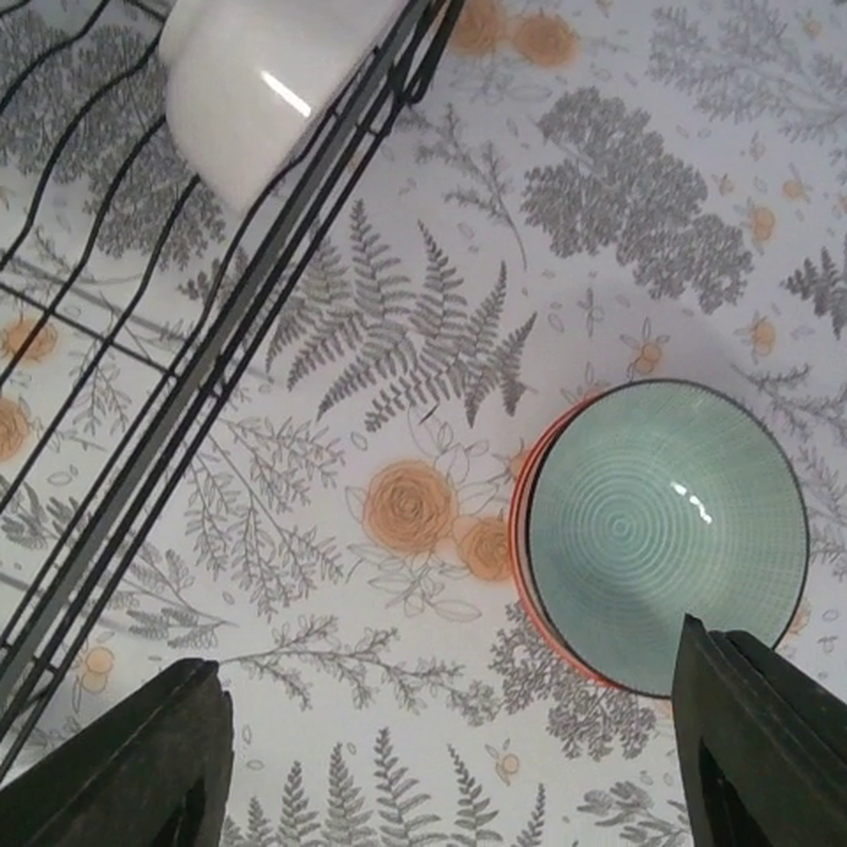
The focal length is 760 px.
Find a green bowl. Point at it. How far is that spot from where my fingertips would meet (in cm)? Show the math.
Where the fingertips would meet: pixel (449, 699), depth: about 9.5 cm
Green bowl: pixel (666, 528), depth: about 31.6 cm
Ahead = object depth - fingertip depth = 31.6 - 9.5 = 22.1 cm
Right of the fingertips: about 9.5 cm
Down from the fingertips: about 0.7 cm
Distance = sqrt(ahead^2 + right^2 + down^2) = sqrt(22.1^2 + 9.5^2 + 0.7^2) = 24.1 cm
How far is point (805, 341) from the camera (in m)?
0.372
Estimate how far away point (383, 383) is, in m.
0.335
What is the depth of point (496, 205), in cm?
35.6
